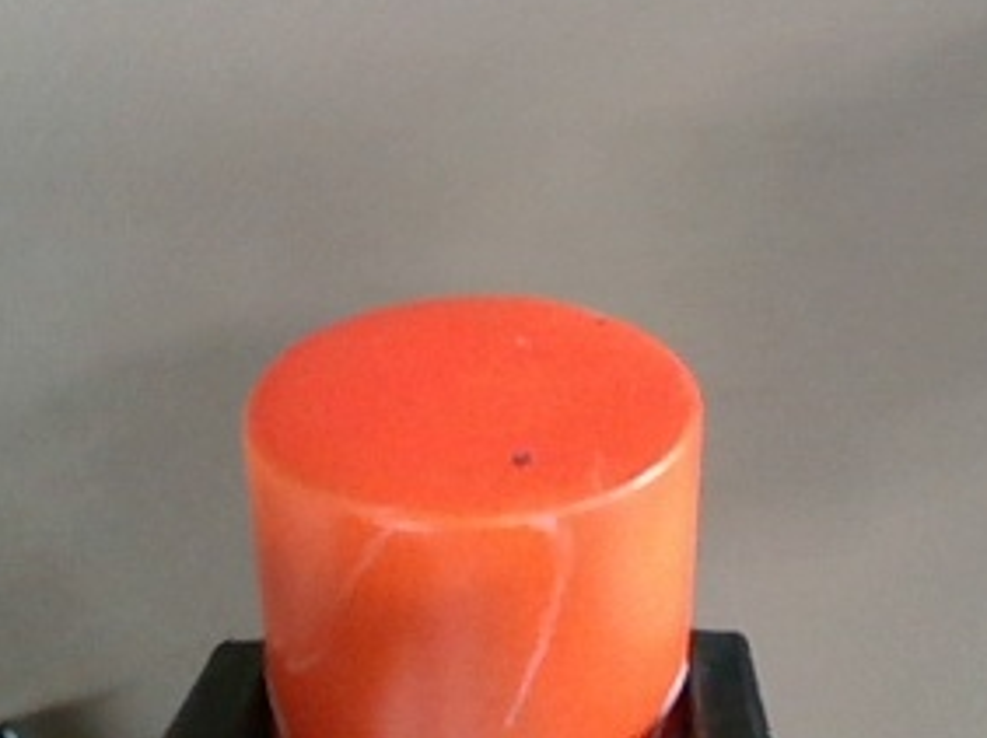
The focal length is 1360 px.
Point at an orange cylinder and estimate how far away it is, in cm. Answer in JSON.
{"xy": [467, 463], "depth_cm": 12.6}
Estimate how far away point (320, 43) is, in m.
0.220
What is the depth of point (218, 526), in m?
0.239
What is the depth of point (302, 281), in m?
0.230
